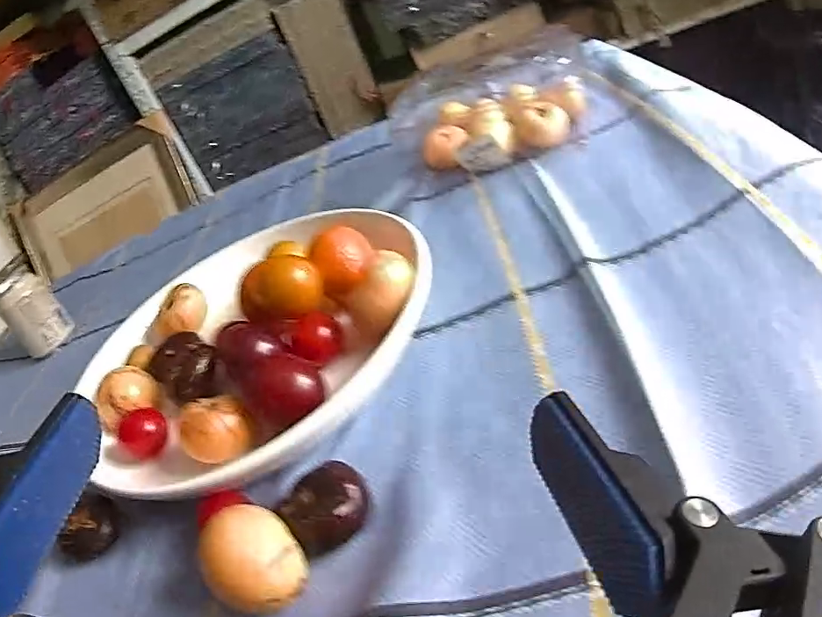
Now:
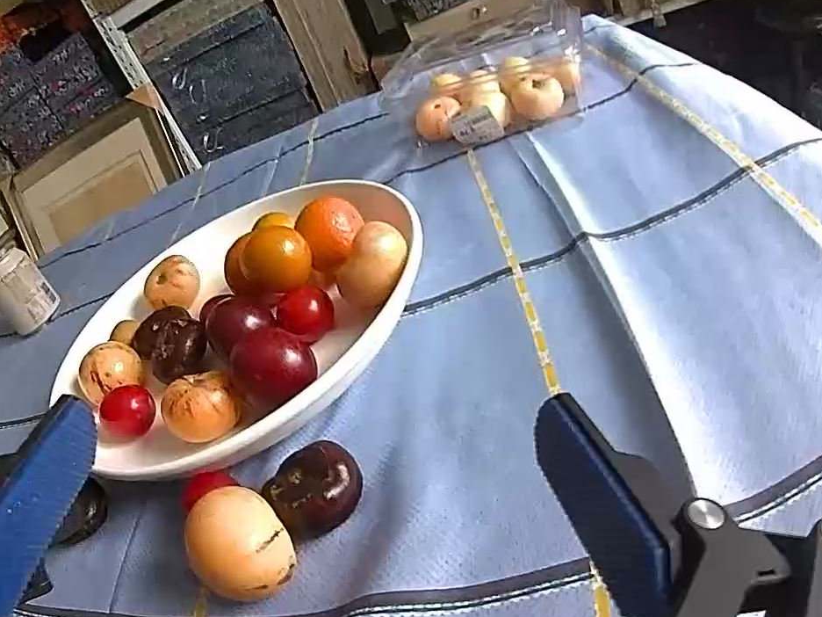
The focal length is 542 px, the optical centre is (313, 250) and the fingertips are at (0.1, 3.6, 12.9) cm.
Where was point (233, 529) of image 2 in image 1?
[245, 545]
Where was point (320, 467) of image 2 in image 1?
[330, 486]
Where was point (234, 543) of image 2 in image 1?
[246, 558]
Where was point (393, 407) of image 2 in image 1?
[402, 428]
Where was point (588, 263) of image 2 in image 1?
[589, 288]
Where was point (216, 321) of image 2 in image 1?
[229, 346]
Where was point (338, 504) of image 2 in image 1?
[348, 520]
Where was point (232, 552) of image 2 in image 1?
[245, 567]
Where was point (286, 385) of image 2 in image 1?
[297, 408]
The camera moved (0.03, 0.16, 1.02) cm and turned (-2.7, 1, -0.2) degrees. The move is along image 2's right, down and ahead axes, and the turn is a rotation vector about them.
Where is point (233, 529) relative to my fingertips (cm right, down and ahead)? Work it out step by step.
Same point in image 1: (245, 545)
Lens distortion: too large to triangulate
Depth ≈ 17.4 cm
Right of the camera ≈ -2.9 cm
Down from the camera ≈ 10.0 cm
From the fingertips = (right, down, depth) - fingertips = (-2.9, 10.0, 17.4) - (0.1, 3.6, 12.9) = (-3.0, 6.4, 4.5) cm
Between the fingers? no
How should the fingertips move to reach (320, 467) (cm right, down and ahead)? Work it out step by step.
Same point in image 1: (330, 486)
Lens distortion: too large to triangulate
Depth ≈ 20.2 cm
Right of the camera ≈ 0.3 cm
Down from the camera ≈ 8.6 cm
From the fingertips = (right, down, depth) - fingertips = (0.3, 8.6, 20.2) - (0.1, 3.6, 12.9) = (0.2, 5.0, 7.3) cm
Between the fingers? no
